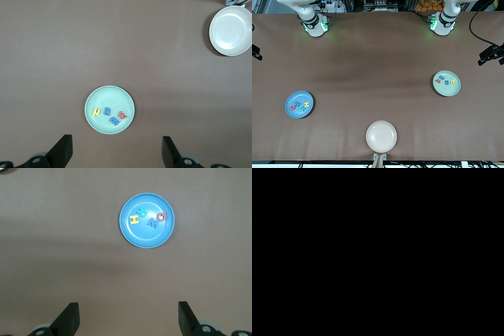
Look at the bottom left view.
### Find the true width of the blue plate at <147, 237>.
20.1 centimetres

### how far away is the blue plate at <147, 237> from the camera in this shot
62.9 centimetres

